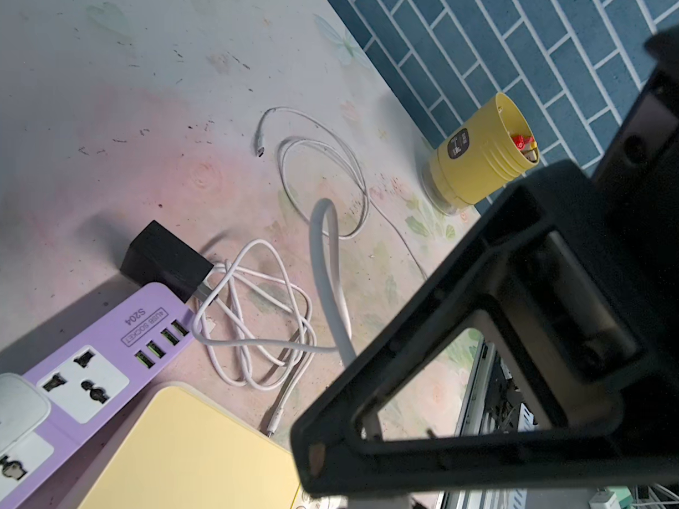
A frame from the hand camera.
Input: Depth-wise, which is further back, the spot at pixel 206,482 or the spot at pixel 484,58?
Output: Depth comparison of the spot at pixel 206,482 and the spot at pixel 484,58: the farther is the spot at pixel 484,58.
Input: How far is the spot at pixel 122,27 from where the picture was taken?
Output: By my estimate, the spot at pixel 122,27 is 395 millimeters from the camera.
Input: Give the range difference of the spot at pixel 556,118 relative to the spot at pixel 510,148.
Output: Relative to the camera, the spot at pixel 556,118 is deeper than the spot at pixel 510,148 by 133 millimeters.
